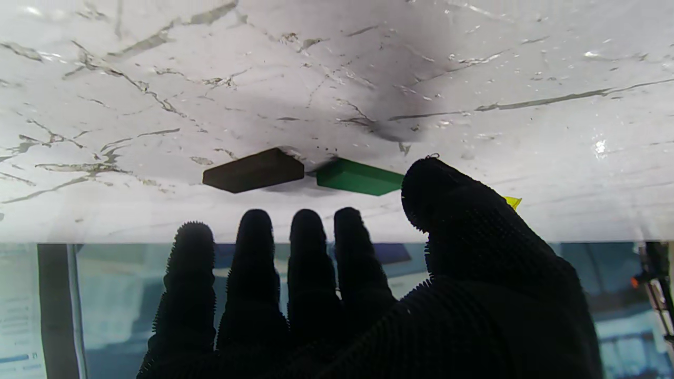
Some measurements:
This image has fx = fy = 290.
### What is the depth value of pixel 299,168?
127 mm

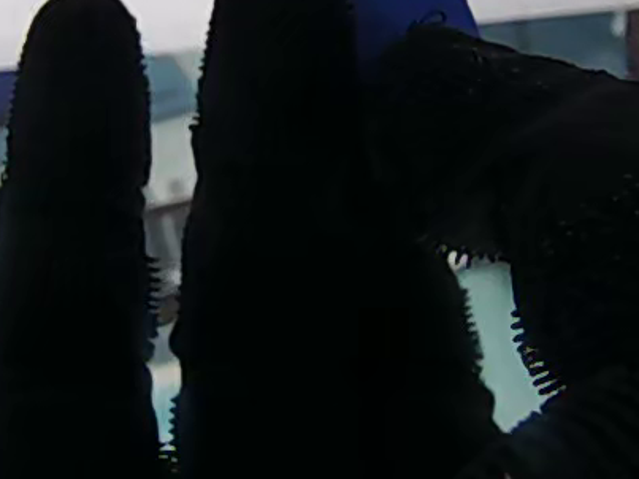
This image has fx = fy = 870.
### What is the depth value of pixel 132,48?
115 mm

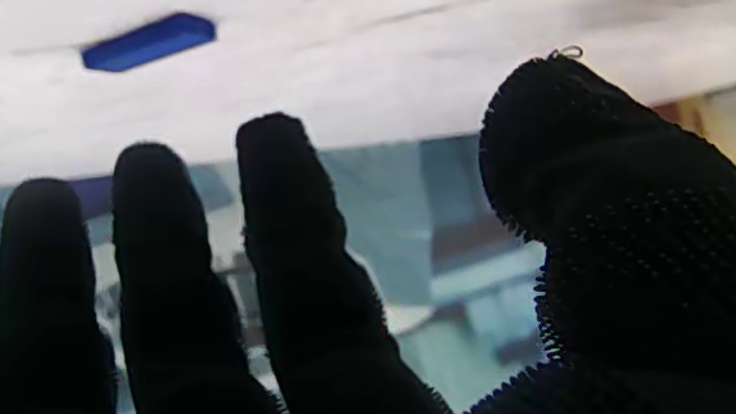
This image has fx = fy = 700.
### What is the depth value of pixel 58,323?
113 mm

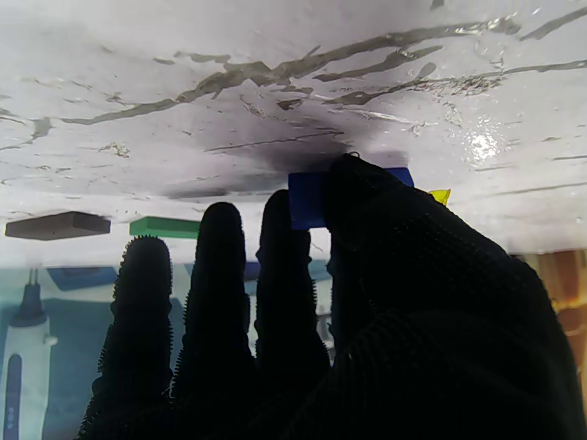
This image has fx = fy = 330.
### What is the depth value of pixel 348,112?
78 mm

